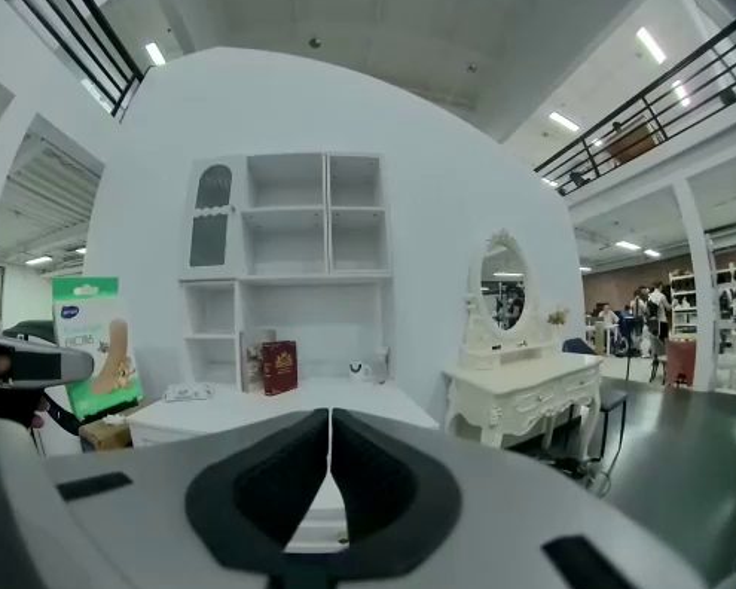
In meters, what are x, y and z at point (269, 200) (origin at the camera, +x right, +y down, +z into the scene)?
(-0.564, -0.566, 1.185)

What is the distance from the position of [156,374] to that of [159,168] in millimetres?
1337

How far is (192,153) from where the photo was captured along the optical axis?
3.420 ft

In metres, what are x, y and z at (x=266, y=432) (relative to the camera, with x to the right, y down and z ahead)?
(-0.037, 0.054, 0.072)

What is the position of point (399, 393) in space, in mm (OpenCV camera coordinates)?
(143, 425, 932)

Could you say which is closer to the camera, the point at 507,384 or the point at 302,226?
the point at 507,384

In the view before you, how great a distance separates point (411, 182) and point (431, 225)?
313 mm

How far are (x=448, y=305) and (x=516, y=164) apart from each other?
4.884 ft

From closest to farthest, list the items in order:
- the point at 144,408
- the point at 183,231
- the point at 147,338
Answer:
the point at 144,408
the point at 183,231
the point at 147,338

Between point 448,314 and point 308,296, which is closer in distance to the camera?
point 308,296

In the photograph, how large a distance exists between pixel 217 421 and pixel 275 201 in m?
1.16

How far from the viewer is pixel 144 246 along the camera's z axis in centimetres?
93.9

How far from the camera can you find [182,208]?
1.01 metres

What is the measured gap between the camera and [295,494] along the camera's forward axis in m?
0.07

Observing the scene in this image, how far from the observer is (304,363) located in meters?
1.15

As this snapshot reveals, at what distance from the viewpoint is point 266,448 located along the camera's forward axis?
0.06 metres

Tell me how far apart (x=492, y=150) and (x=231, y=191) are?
1.99m

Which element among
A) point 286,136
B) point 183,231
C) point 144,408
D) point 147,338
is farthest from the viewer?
point 286,136

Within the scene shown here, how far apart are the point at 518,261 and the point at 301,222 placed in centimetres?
152.9

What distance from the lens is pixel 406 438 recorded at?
76mm

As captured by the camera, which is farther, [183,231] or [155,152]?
[155,152]

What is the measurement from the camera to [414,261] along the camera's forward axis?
4.405 feet

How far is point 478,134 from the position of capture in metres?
1.62
